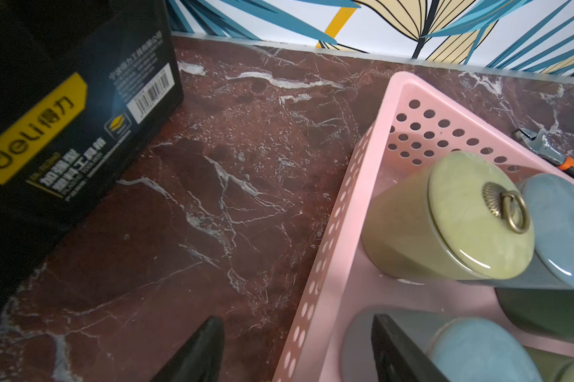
**Question:** Where is the blue canister at pixel (x=479, y=358) relative to my fingertips, in my own frame?
**Answer:** The blue canister at pixel (x=479, y=358) is 87 mm to the right, 24 mm down and 0 mm forward.

